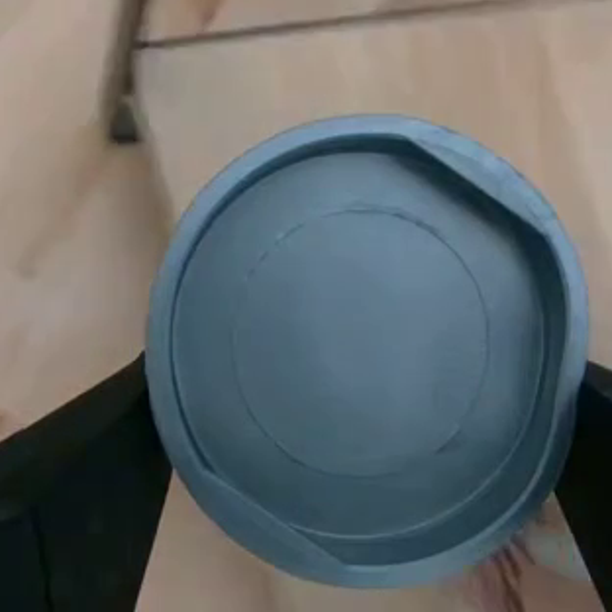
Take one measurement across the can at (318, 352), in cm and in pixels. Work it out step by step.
Physical size ≈ 6.4 cm
Edges: (146, 352), (587, 352)
Apparent size = 587 − 146 = 441 px
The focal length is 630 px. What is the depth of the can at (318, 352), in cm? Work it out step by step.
Distance from the camera = focal length × physical size ÷ apparent size = 630 × 6.4 ÷ 441 = 9.1 cm
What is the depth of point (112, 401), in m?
0.08
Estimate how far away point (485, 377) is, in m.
0.10
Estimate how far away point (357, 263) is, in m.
0.10
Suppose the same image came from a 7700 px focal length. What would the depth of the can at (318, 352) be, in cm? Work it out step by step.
Distance from the camera = focal length × physical size ÷ apparent size = 7700 × 6.4 ÷ 441 = 111.7 cm
